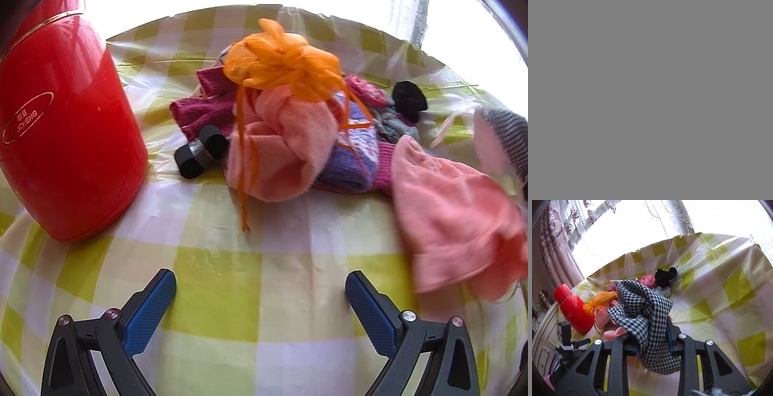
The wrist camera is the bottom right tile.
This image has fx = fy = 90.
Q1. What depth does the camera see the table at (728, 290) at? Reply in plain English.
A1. The camera is separated from the table at (728, 290) by 12.8 centimeters.

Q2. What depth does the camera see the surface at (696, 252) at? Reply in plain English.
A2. The camera is separated from the surface at (696, 252) by 26.5 centimeters.

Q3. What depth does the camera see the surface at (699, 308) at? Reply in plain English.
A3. The camera is separated from the surface at (699, 308) by 20.8 centimeters.

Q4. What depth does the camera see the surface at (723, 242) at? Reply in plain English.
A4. The camera is separated from the surface at (723, 242) by 14.1 centimeters.

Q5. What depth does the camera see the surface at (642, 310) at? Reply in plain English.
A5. The camera is separated from the surface at (642, 310) by 11.4 centimeters.

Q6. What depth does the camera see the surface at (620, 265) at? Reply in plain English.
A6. The camera is separated from the surface at (620, 265) by 46.5 centimeters.

